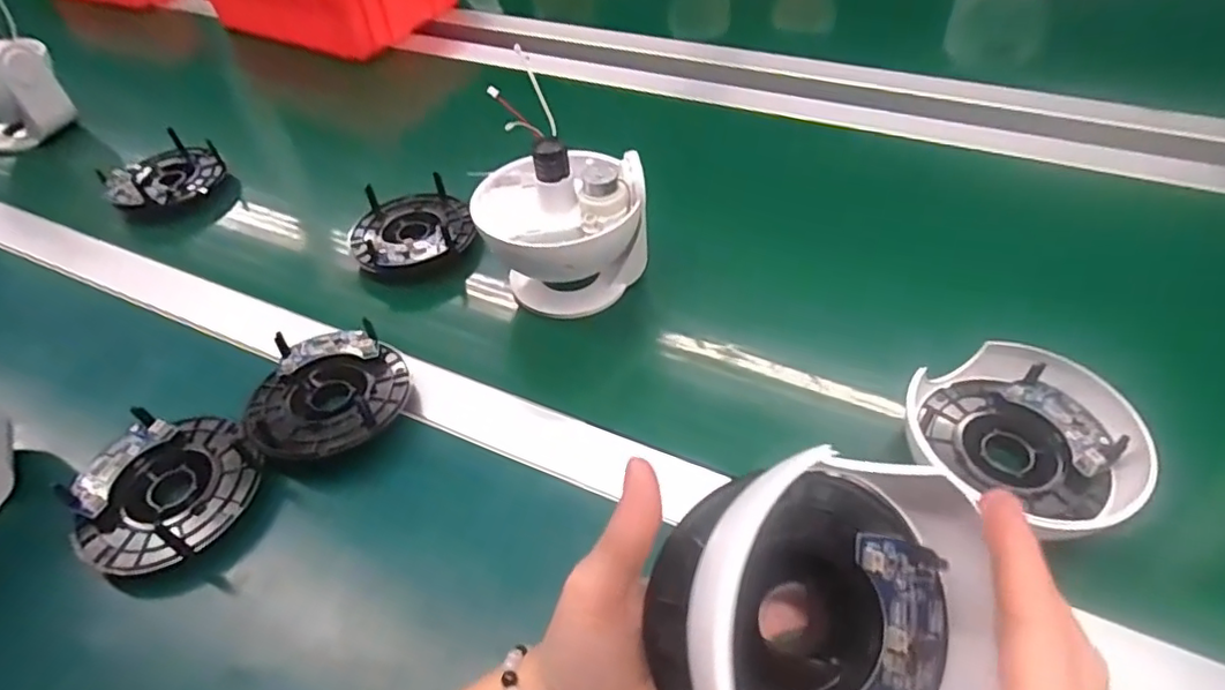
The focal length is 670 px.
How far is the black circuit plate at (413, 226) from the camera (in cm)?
54.5
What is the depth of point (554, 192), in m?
0.436
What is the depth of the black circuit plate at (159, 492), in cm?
39.0
